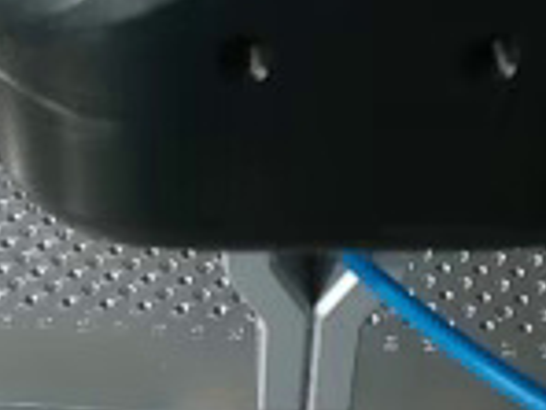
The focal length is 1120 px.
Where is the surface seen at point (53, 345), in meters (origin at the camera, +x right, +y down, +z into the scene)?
(-0.112, 0.071, 0.562)

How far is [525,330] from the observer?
58.7cm

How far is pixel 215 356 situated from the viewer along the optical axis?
0.563 meters

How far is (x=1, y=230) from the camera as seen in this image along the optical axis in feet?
2.033

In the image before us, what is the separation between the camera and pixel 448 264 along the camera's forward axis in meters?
0.619

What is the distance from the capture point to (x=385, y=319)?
23.18 inches

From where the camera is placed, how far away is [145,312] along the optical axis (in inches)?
22.87

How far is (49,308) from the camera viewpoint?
580 mm

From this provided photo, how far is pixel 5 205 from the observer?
0.635 m

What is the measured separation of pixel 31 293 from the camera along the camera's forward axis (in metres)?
0.587
